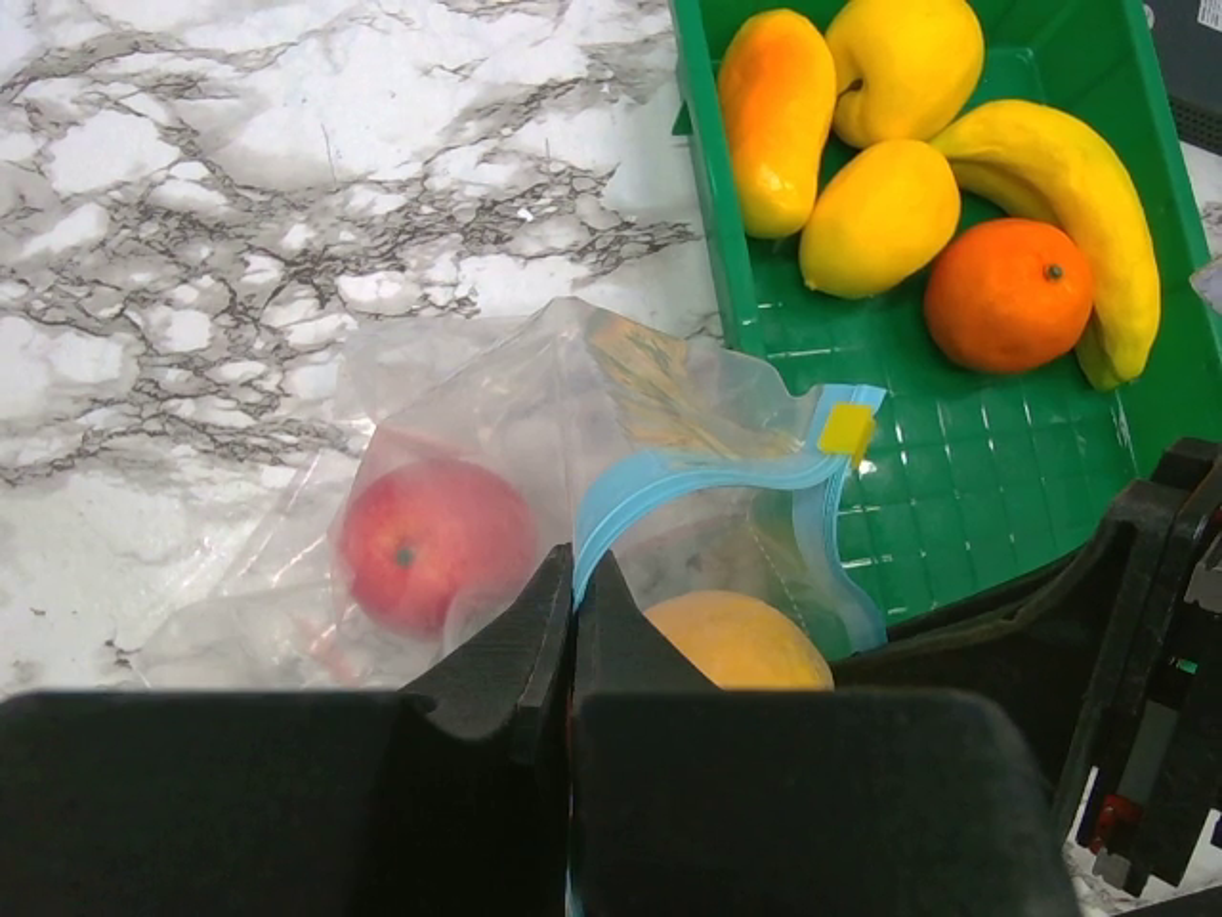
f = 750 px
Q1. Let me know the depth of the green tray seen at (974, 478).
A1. 393mm

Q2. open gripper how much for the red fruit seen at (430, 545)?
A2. 79mm

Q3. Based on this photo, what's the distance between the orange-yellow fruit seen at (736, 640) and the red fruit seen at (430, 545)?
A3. 125mm

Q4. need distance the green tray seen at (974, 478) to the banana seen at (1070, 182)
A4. 150mm

